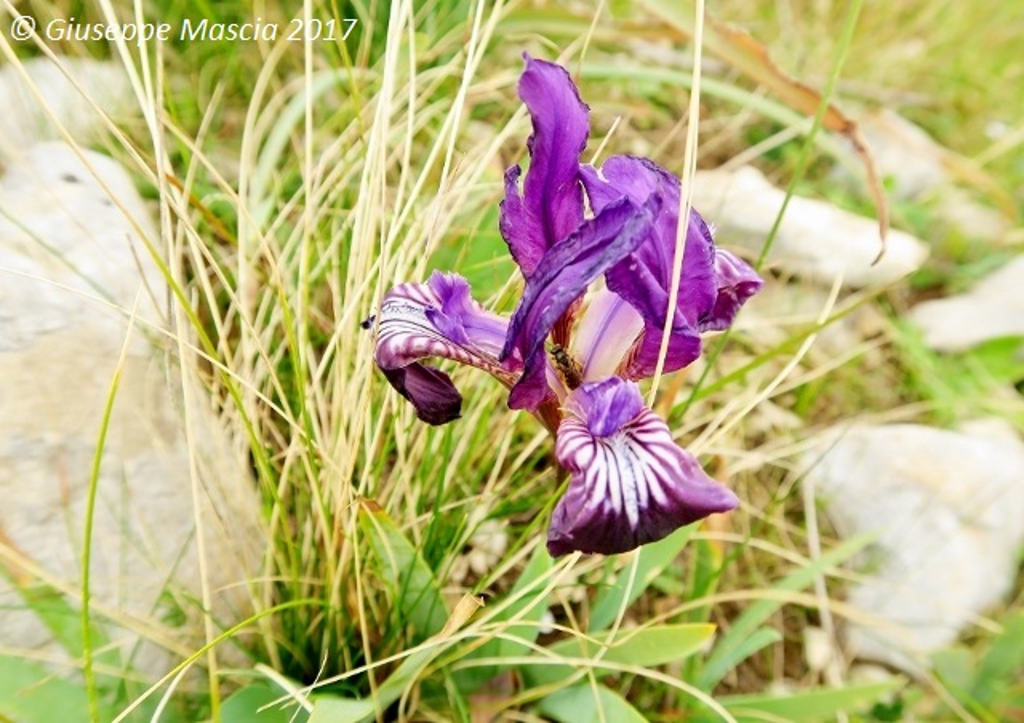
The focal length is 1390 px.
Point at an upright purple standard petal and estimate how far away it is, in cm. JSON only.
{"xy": [546, 167], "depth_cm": 20.6}
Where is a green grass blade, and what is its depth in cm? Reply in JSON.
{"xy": [624, 650], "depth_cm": 23.4}
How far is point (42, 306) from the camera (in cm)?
24.7
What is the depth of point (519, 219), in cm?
21.0
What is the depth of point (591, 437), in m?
0.20
